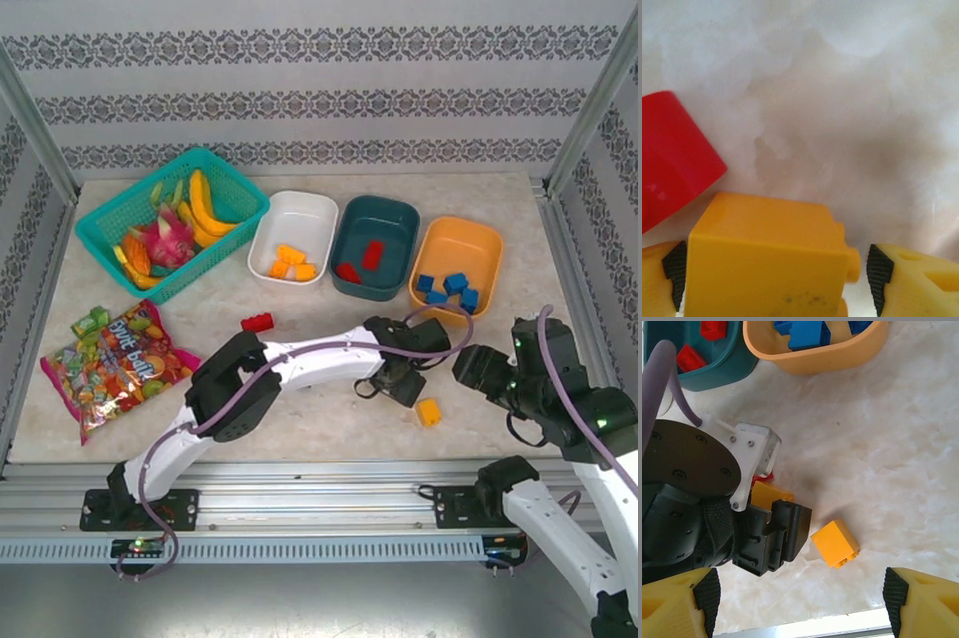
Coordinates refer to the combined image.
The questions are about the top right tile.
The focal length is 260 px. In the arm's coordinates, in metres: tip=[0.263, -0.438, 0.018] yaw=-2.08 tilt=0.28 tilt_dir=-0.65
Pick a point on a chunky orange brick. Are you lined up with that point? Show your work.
Chunky orange brick: pixel (767, 261)
Where the gripper would land: (778, 255)
Offset right in the picture ≈ -0.003 m
Offset up in the picture ≈ 0.016 m (measured parallel to the ground, though from here the point appears below the landing spot)
Picture right, in the arm's axes = (cos(yaw), sin(yaw)) = (cos(-2.08), sin(-2.08)) = (-0.487, -0.873)
Picture up, in the arm's axes = (-sin(yaw), cos(yaw)) = (0.873, -0.487)
Move = offset right × picture right + offset up × picture up = -0.003 × (-0.487, -0.873) + 0.016 × (0.873, -0.487) = (0.015, -0.005) m
New position = tip + move = (0.263, -0.438) + (0.015, -0.005) = (0.278, -0.443) m
Length of the move = √(0.015² + (-0.005)²) = 0.016 m
Lined up (within 0.02 m)? 0.016 < 0.02, so yes
